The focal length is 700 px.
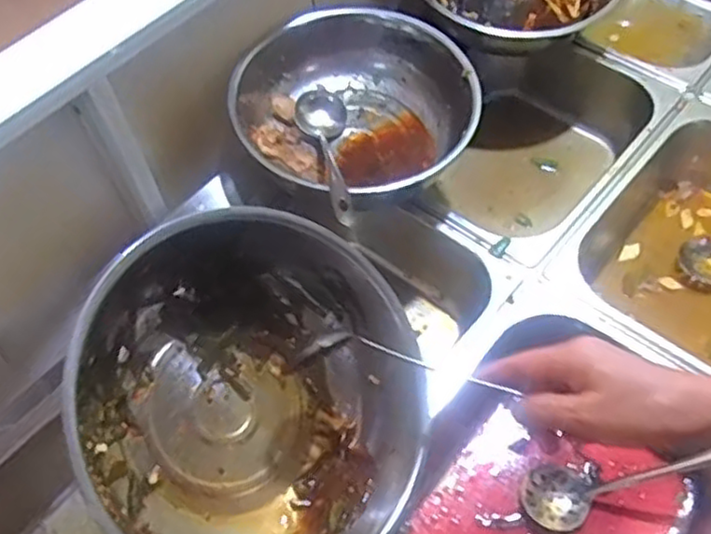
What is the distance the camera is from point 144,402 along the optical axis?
0.499 m

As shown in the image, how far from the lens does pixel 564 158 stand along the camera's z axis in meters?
0.896

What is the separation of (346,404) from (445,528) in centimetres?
18.0

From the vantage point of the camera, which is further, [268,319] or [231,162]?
[231,162]

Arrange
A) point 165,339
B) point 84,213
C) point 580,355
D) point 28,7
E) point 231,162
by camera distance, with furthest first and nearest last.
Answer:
point 28,7 → point 231,162 → point 84,213 → point 165,339 → point 580,355

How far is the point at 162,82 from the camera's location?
2.310ft

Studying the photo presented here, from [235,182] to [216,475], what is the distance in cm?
38.6

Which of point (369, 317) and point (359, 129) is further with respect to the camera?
point (359, 129)

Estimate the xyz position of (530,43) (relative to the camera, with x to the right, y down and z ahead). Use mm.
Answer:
(201, -257, 800)

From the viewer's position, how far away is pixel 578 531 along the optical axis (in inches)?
25.38

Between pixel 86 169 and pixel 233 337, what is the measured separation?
0.898 feet

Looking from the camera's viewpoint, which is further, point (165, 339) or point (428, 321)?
point (428, 321)

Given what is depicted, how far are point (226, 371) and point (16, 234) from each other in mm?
300

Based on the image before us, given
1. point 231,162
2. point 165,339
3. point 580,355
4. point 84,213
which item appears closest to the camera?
point 580,355

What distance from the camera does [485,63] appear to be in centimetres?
92.6

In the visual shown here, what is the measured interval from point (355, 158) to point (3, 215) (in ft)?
1.204

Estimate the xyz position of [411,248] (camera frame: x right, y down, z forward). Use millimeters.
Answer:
(65, -21, 800)

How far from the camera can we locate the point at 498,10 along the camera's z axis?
0.909 metres

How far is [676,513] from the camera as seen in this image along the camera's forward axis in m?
0.643

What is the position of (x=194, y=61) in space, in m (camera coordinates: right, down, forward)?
(-0.165, -0.211, 0.715)

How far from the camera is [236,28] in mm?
746

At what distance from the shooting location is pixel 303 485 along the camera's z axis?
53.7cm

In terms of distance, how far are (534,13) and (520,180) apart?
224 mm
